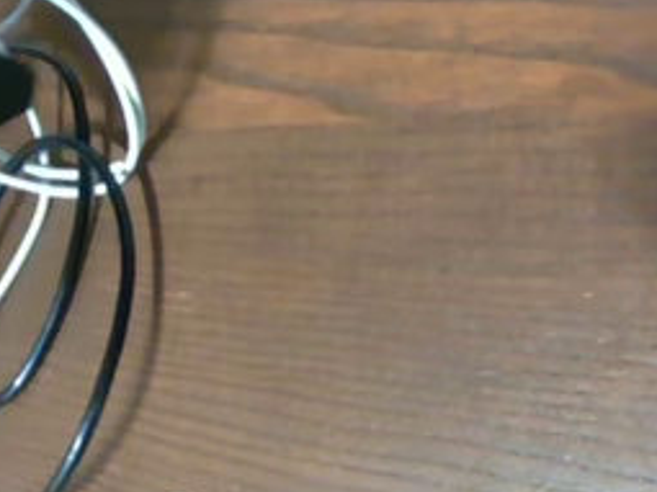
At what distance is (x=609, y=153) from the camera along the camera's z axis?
0.191 meters

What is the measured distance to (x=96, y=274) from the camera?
28.7 centimetres

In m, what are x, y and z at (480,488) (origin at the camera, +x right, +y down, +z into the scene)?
(0.036, 0.058, 0.194)

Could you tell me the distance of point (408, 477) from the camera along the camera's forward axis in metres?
0.206

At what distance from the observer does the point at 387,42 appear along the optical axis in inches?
9.24

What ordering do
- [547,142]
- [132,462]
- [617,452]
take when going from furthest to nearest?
[132,462], [547,142], [617,452]

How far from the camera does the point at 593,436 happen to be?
180 millimetres

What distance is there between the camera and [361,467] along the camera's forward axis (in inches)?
8.43

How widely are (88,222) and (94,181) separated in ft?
0.047

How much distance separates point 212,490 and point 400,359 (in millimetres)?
71

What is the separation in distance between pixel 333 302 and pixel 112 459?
9.3 cm

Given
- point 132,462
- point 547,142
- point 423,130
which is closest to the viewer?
point 547,142

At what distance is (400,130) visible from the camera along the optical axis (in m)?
0.227

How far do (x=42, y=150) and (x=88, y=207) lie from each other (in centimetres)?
3.1

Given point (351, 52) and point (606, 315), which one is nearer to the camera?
point (606, 315)

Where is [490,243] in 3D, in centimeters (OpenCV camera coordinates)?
(4.1, -0.1, 20.5)

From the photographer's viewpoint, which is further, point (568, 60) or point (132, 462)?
point (132, 462)

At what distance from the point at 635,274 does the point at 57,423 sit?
195 millimetres

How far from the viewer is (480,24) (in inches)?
8.59

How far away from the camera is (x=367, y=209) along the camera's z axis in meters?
0.228

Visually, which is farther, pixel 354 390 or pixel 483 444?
pixel 354 390

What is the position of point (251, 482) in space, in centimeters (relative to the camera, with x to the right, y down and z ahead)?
(-2.1, 6.6, 23.4)

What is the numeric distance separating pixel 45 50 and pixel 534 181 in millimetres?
205
